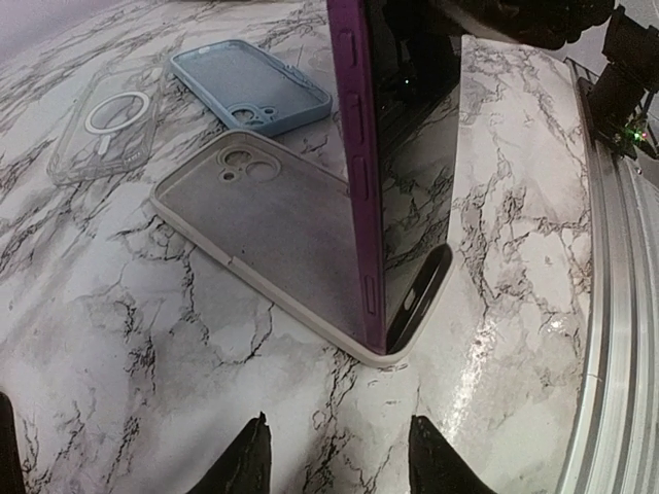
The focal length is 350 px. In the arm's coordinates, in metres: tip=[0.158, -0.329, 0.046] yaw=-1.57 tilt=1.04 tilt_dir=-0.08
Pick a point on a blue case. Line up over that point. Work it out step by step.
Blue case: at (257, 93)
Going straight down, the gripper lands at: (327, 442)
Offset right in the image ~ -0.056 m
Offset up in the image ~ 0.226 m
Image right, in the arm's axes = (cos(yaw), sin(yaw)) = (cos(-1.57), sin(-1.57)) = (0.001, -1.000)
Image up, in the arm's axes = (-sin(yaw), cos(yaw)) = (1.000, 0.001)
Move = offset right * image right + offset up * image up = -0.056 * (0.001, -1.000) + 0.226 * (1.000, 0.001) = (0.226, 0.056) m
Target = tip + move = (0.158, -0.329) + (0.226, 0.056) = (0.384, -0.273) m
Length of the move = sqrt(0.226**2 + 0.056**2) = 0.233 m
Lined up to begin with (within 0.02 m)? 0.233 >= 0.02, so no
